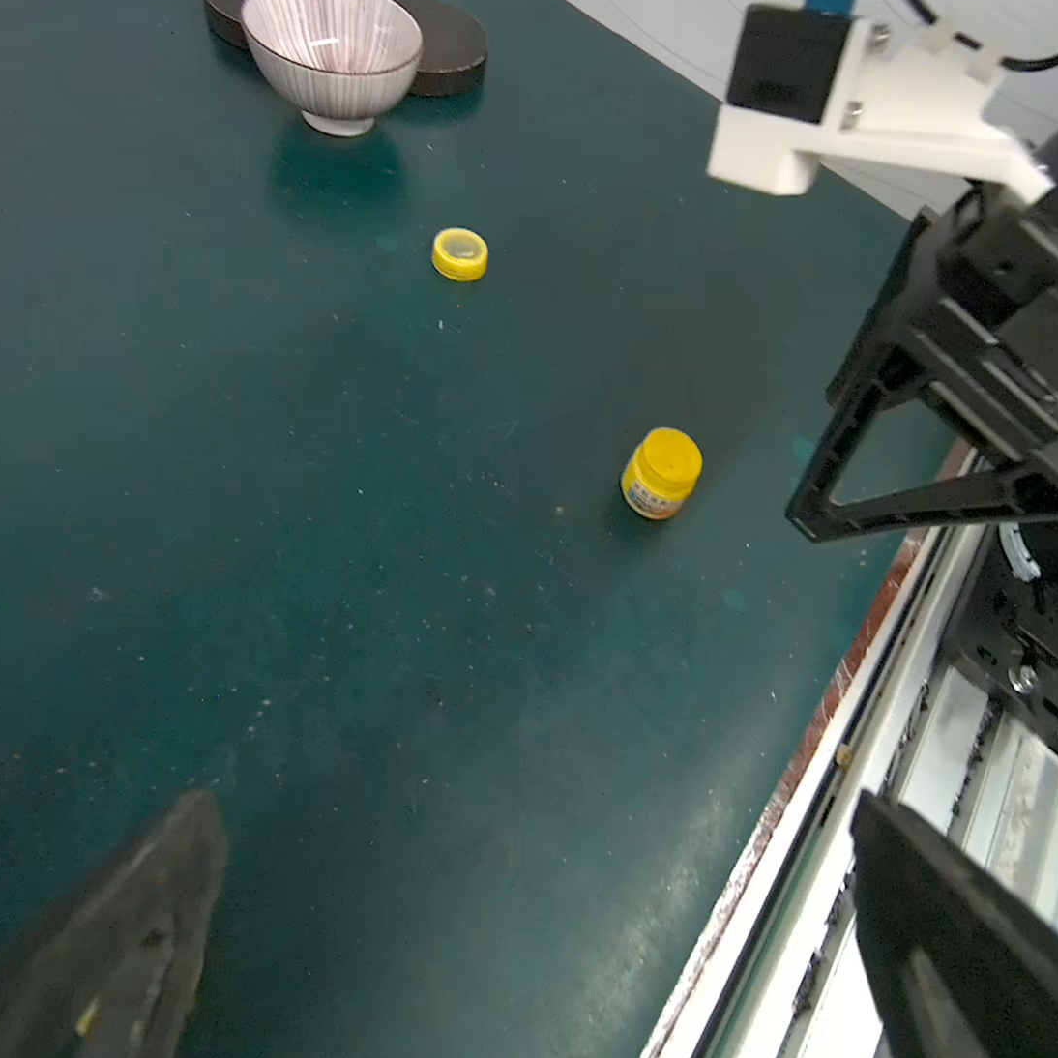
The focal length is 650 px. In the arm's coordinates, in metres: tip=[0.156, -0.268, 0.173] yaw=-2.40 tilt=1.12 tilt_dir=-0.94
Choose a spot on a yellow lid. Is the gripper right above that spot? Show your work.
Yellow lid: pixel (456, 243)
Spot straight below the gripper: (440, 920)
Error right in the picture ≈ -0.019 m (as if seen from straight overhead; perspective puts the point's pixel right of the landing spot)
Error up in the picture ≈ 0.324 m
Picture right, in the arm's axes = (cos(yaw), sin(yaw)) = (cos(-2.40), sin(-2.40)) = (-0.737, -0.675)
Picture up, in the arm's axes = (-sin(yaw), cos(yaw)) = (0.675, -0.737)
Move = error right · picture right + error up · picture up = -0.019 · (-0.737, -0.675) + 0.324 · (0.675, -0.737) = (0.233, -0.226) m
Goal = tip + move = (0.156, -0.268) + (0.233, -0.226) = (0.389, -0.494) m
Length of the move = √(0.233² + (-0.226)²) = 0.325 m
Lined up (within 0.02 m)? 0.325 ≥ 0.02, so no
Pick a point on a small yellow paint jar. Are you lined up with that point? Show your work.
Small yellow paint jar: pixel (662, 469)
Spot straight below the gripper: (440, 920)
Error right in the picture ≈ 0.088 m
Error up in the picture ≈ 0.167 m
Picture right, in the arm's axes = (cos(yaw), sin(yaw)) = (cos(-2.40), sin(-2.40)) = (-0.737, -0.675)
Picture up, in the arm's axes = (-sin(yaw), cos(yaw)) = (0.675, -0.737)
Move = error right · picture right + error up · picture up = 0.088 · (-0.737, -0.675) + 0.167 · (0.675, -0.737) = (0.048, -0.182) m
Goal = tip + move = (0.156, -0.268) + (0.048, -0.182) = (0.204, -0.450) m
Length of the move = √(0.048² + (-0.182)²) = 0.188 m
Lined up (within 0.02 m)? 0.188 ≥ 0.02, so no
